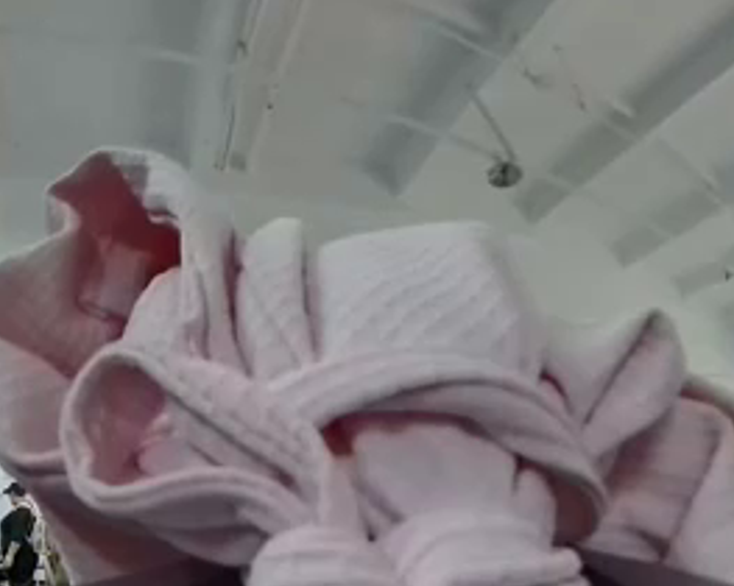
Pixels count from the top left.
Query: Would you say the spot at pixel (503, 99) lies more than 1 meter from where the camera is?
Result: yes
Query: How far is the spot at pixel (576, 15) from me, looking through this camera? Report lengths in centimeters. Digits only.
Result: 213.5
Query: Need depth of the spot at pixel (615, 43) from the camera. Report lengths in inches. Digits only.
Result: 90.4
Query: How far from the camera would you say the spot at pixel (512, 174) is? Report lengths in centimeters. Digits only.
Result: 212.5
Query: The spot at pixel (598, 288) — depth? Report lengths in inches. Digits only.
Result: 159.6
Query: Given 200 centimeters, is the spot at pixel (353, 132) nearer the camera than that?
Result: no
